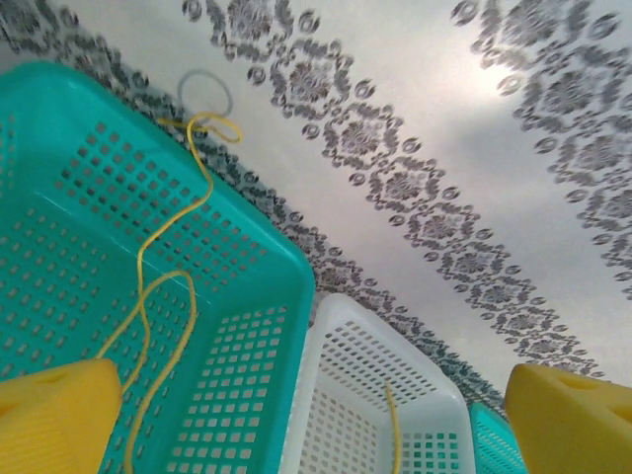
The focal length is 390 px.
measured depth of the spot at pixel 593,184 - 30.4 cm
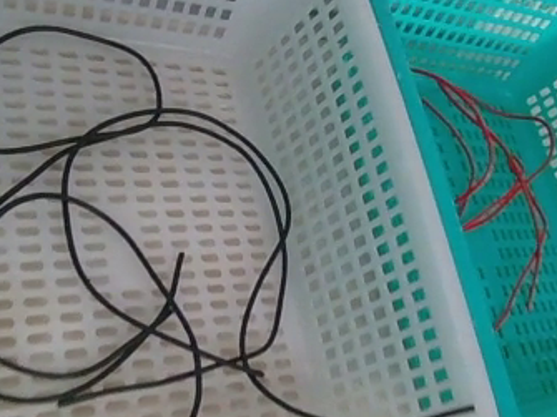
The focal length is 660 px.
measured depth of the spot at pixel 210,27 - 43.7 cm
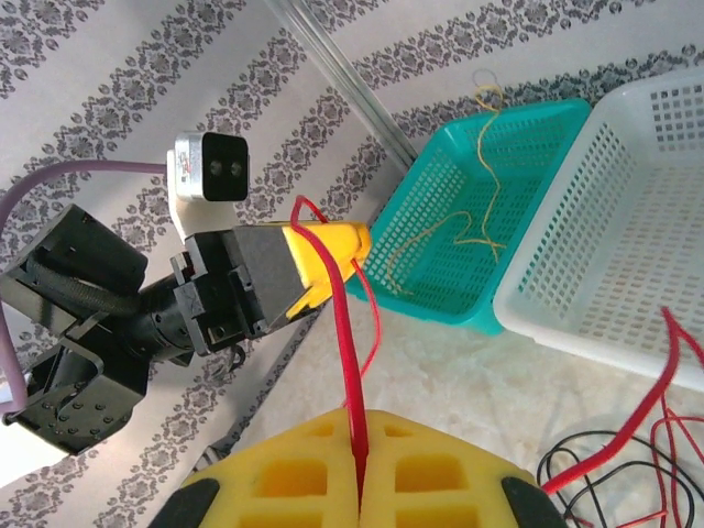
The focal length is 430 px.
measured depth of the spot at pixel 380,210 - 97.7 cm
